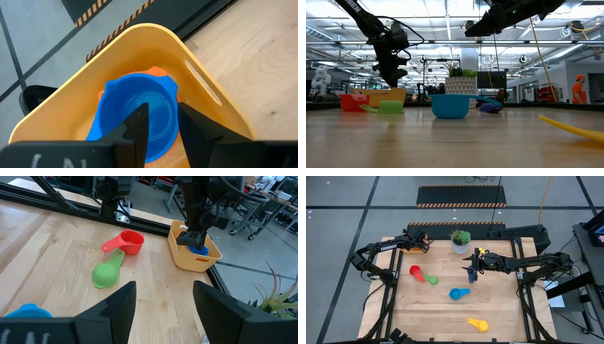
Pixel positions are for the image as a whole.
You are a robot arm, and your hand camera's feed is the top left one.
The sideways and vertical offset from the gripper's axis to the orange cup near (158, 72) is 0 cm left and 2 cm up.
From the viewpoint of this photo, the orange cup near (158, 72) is 13 cm away.
